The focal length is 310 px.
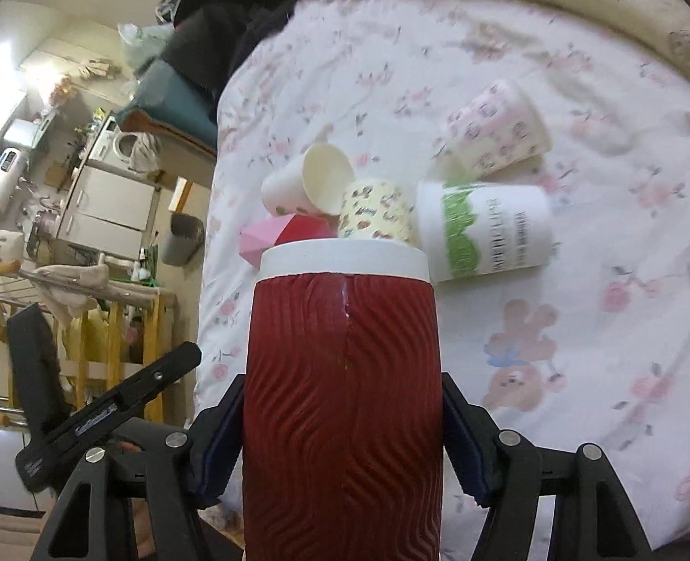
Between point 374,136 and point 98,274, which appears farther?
point 98,274

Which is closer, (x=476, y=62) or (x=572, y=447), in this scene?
(x=572, y=447)

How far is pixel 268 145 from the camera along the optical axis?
1.306 feet

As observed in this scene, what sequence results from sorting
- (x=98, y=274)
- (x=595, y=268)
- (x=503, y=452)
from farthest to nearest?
(x=98, y=274)
(x=595, y=268)
(x=503, y=452)

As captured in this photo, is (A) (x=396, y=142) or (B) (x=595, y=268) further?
(A) (x=396, y=142)

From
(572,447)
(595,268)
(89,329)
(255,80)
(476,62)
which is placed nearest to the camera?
(572,447)

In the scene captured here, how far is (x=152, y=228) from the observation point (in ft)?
7.269

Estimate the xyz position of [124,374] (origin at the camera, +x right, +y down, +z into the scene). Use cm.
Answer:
(-120.5, 49.0, 129.0)

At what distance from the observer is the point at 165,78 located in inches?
17.39

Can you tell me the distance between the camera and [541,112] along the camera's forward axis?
0.201m

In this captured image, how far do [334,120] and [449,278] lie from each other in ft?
0.867

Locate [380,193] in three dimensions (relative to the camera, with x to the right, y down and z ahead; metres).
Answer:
(0.026, -0.065, 0.220)

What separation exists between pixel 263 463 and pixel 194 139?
618mm

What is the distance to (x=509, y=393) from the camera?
0.170 m

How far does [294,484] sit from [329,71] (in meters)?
0.484

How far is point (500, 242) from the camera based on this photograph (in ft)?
0.527

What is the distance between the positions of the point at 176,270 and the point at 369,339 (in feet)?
6.138

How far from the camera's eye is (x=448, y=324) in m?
0.214

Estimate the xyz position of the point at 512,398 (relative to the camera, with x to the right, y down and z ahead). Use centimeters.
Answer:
(11.1, 7.5, 16.8)

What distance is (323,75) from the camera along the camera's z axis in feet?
1.256

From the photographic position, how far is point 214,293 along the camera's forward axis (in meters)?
0.366

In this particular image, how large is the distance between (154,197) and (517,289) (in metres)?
2.905

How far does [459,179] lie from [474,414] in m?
0.205
